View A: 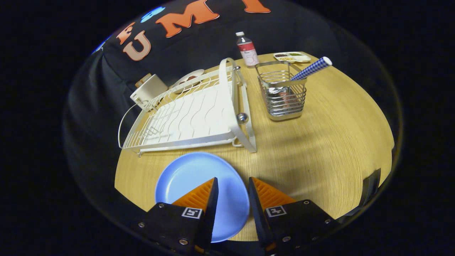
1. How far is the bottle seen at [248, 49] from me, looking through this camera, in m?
0.301 meters
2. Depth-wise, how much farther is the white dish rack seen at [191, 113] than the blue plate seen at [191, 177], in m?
0.127 meters
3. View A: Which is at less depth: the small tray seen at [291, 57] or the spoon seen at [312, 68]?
the spoon
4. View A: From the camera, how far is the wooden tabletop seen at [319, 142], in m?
0.151 meters
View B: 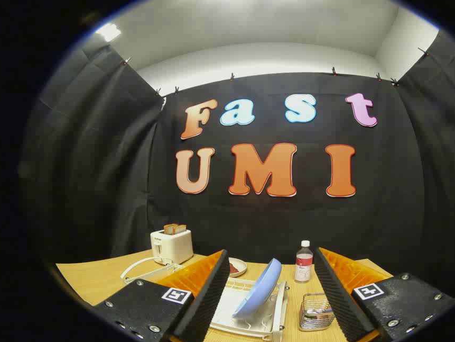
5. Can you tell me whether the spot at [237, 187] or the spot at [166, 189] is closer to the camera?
the spot at [237, 187]
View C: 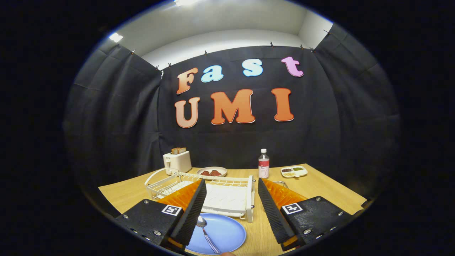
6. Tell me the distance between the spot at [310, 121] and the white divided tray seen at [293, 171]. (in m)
0.481 meters
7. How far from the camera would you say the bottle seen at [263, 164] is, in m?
0.549 meters
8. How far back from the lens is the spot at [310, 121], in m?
0.748 meters
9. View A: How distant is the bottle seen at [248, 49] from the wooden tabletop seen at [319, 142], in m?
0.387 meters
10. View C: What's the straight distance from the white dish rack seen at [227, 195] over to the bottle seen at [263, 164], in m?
0.250 meters
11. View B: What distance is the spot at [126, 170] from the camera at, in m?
0.996 meters
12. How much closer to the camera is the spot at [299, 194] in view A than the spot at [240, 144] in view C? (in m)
0.749 meters
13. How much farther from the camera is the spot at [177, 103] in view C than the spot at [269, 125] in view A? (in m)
0.790 meters
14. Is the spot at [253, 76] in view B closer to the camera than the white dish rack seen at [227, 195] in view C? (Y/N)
N
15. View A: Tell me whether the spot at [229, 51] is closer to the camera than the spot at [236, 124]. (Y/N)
N
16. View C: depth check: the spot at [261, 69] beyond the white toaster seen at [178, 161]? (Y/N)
Y
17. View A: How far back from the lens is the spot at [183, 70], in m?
0.622 meters
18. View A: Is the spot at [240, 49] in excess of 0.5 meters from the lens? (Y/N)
N
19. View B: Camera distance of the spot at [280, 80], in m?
0.951 meters
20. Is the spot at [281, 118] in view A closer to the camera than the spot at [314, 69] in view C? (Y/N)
Y
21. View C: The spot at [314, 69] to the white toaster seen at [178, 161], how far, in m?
1.411 meters
